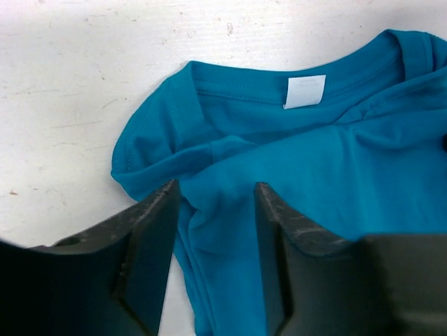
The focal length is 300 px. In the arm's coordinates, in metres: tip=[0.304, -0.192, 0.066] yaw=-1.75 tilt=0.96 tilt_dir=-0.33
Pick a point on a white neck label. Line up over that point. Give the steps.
White neck label: pixel (304, 92)
Going straight down, the gripper lands at: (213, 187)
Gap right in the image: about 0.064 m
Gap up in the image: about 0.061 m
Image right, in the arm's axes = (cos(yaw), sin(yaw)) = (cos(-1.75), sin(-1.75)) = (-0.178, -0.984)
Image up, in the arm's axes = (-sin(yaw), cos(yaw)) = (0.984, -0.178)
Move = gap right * image right + gap up * image up = 0.064 * (-0.178, -0.984) + 0.061 * (0.984, -0.178) = (0.049, -0.074) m
Target = tip + move = (0.304, -0.192) + (0.049, -0.074) = (0.353, -0.266) m
Length of the move = sqrt(0.049^2 + (-0.074)^2) = 0.089 m
Lined up before the move (within 0.02 m)? 0.089 >= 0.02, so no
